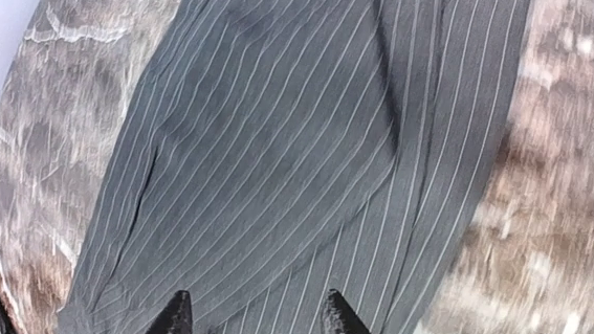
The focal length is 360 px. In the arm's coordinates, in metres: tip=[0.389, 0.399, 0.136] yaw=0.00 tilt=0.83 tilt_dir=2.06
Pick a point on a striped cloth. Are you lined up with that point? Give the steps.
Striped cloth: at (297, 112)
Where the gripper would land if lowered straight down: (346, 261)
Gap right in the picture ≈ -0.027 m
Gap up in the picture ≈ 0.091 m
Picture right, in the arm's axes = (cos(yaw), sin(yaw)) = (cos(0.00), sin(0.00)) = (1.000, 0.000)
Picture up, in the arm's axes = (-sin(yaw), cos(yaw)) = (0.000, 1.000)
Move = gap right × picture right + gap up × picture up = -0.027 × (1.000, 0.000) + 0.091 × (0.000, 1.000) = (-0.027, 0.091) m
Target = tip + move = (0.389, 0.399) + (-0.027, 0.091) = (0.362, 0.490) m
Distance to move = √((-0.027)² + 0.091²) = 0.095 m
Lined up (within 0.02 m)? 0.095 ≥ 0.02, so no
